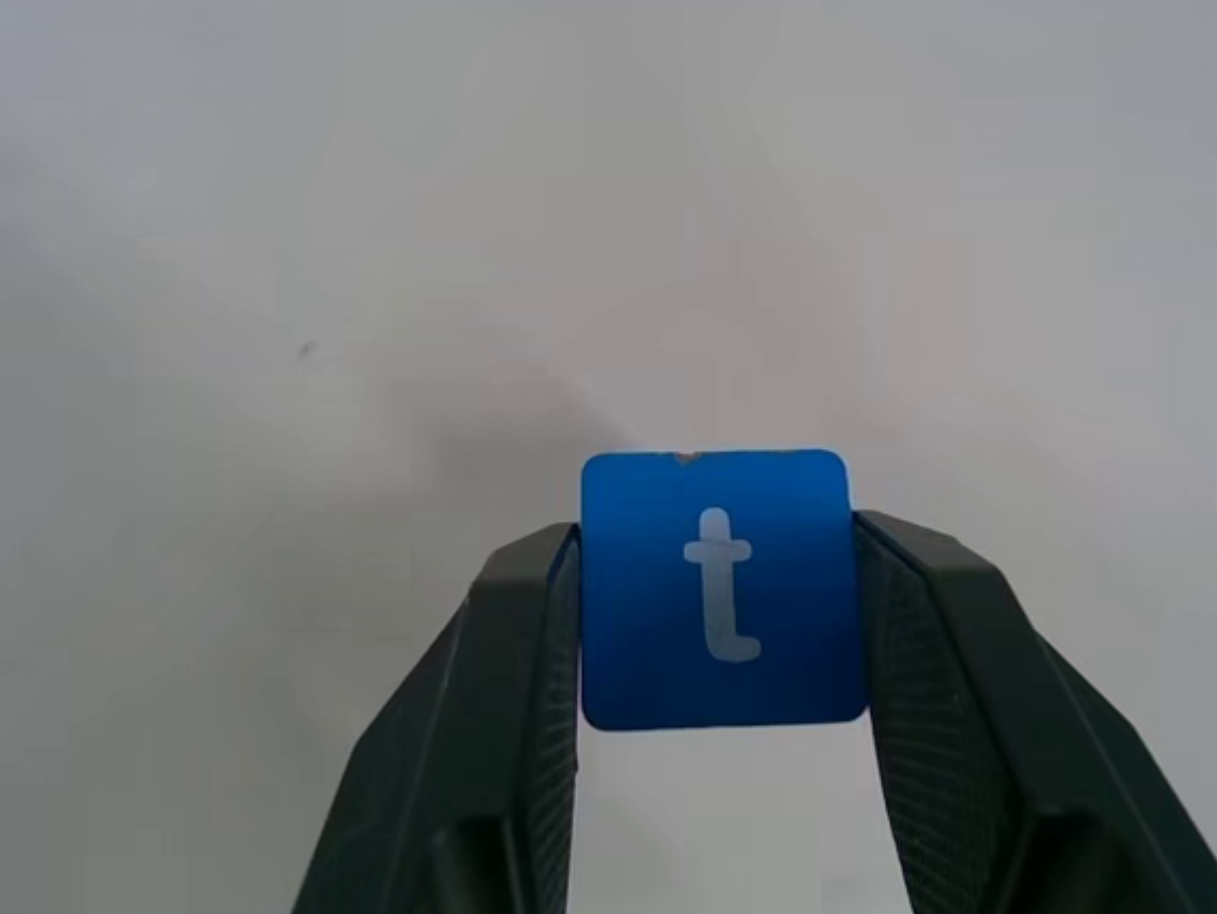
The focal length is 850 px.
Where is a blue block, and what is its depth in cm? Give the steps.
Position in the image: (719, 611)
Endpoints: (719, 452), (725, 724)
Size in pixels = √((725 − 719)² + (724 − 452)²) = 272 px
Actual size ≈ 3.1 cm
Depth = focal length × actual size / size in pixels = 850 × 3.1 / 272 = 9.7 cm
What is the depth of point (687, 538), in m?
0.096
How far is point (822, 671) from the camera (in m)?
0.093
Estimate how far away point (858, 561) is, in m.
0.095
